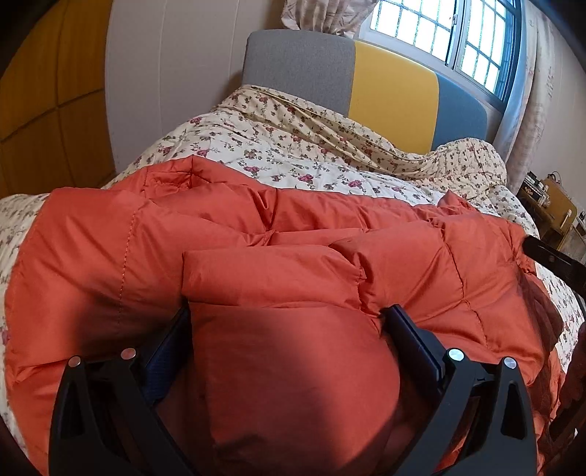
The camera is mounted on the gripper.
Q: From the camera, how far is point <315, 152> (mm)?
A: 703
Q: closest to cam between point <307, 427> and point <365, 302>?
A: point <307, 427>
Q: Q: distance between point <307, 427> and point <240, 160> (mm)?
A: 405
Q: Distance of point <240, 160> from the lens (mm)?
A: 384
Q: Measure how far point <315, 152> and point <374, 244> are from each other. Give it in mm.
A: 667
